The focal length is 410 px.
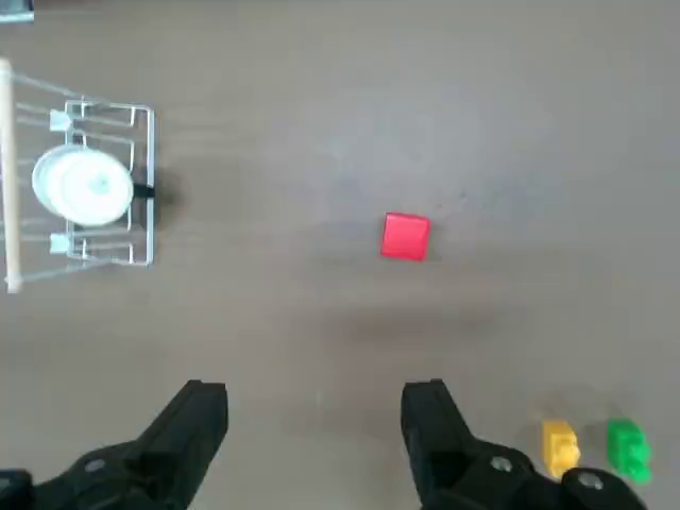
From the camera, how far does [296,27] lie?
54.8 cm

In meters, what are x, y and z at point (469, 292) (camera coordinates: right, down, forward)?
(0.175, 0.046, 0.571)

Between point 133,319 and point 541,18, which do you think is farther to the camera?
point 133,319

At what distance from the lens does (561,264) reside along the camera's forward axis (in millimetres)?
551

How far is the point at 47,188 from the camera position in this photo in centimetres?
47.0

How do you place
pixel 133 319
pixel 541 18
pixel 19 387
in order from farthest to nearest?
pixel 19 387
pixel 133 319
pixel 541 18

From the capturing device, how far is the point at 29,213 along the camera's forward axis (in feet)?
2.07

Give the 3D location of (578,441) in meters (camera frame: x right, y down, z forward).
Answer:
(0.336, 0.260, 0.582)

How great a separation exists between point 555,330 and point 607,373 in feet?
0.31

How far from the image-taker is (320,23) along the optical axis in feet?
1.78

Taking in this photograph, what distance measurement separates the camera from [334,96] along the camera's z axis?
555mm

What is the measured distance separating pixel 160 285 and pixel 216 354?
0.14m

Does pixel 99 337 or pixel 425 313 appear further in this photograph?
pixel 99 337

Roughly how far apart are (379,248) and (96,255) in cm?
43.6

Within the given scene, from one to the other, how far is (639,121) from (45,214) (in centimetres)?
85.0

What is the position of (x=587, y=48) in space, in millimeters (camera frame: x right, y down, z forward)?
(305, -265, 510)

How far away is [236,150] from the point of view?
58.2 centimetres

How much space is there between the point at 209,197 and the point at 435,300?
0.36 metres

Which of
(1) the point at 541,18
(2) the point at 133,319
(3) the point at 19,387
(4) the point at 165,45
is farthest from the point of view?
(3) the point at 19,387

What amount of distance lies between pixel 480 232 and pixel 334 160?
223mm

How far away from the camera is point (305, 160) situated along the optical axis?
1.878 ft

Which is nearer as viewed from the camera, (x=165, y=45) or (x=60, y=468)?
(x=165, y=45)

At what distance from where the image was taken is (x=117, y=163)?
490 millimetres
